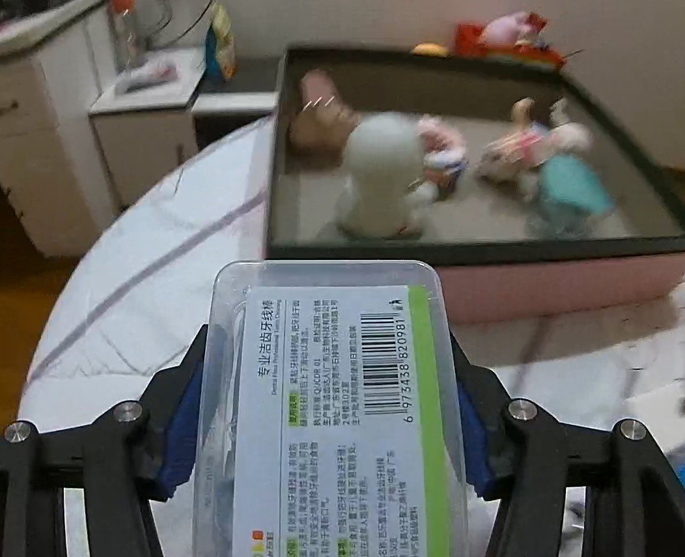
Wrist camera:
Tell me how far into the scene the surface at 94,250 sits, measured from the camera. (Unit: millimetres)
217 mm

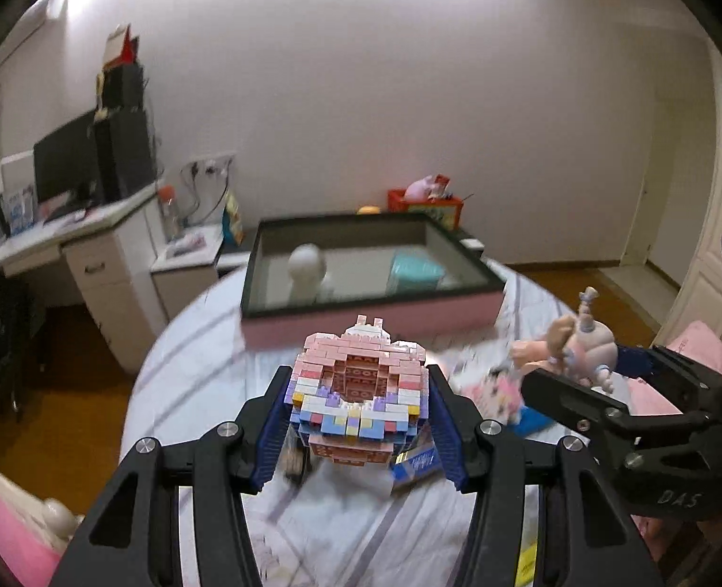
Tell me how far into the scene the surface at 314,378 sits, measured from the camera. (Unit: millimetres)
103 mm

